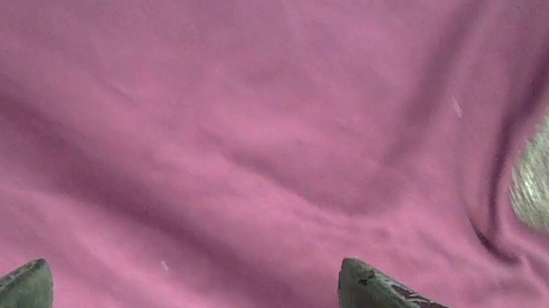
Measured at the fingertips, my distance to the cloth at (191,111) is 8.7cm.
